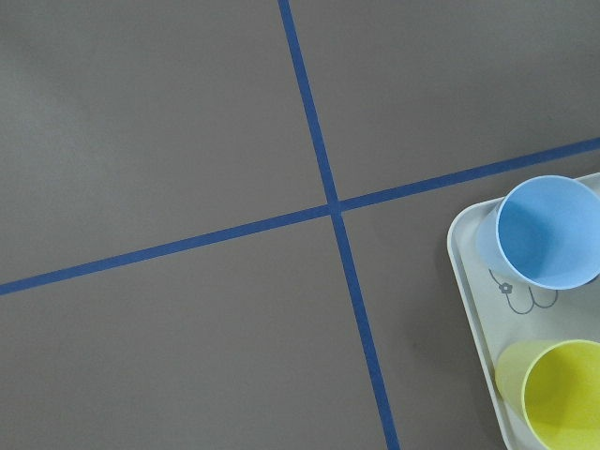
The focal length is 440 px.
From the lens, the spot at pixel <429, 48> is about 16.0 inches away.
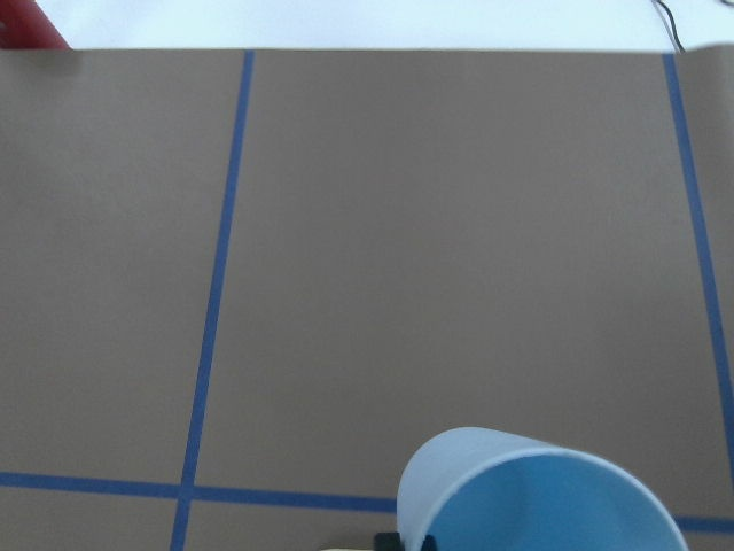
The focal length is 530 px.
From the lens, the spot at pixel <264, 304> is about 16.8 inches away.
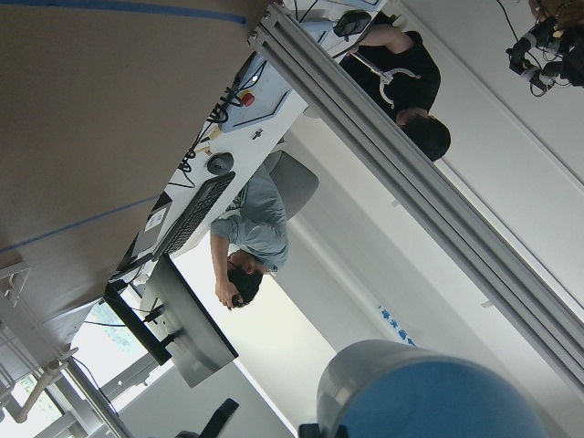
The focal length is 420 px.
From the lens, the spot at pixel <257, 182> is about 76.3 inches away.
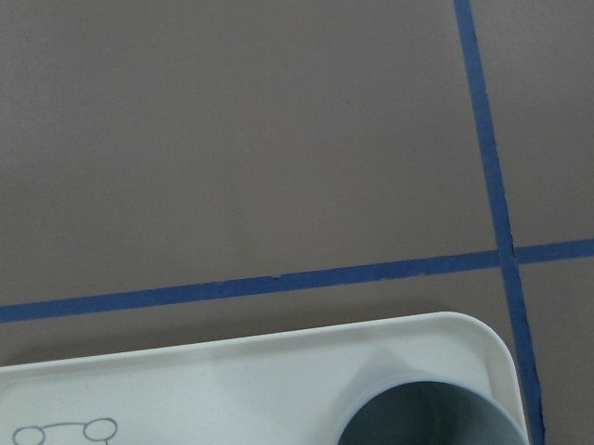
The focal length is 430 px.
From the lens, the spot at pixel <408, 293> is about 9.7 inches away.
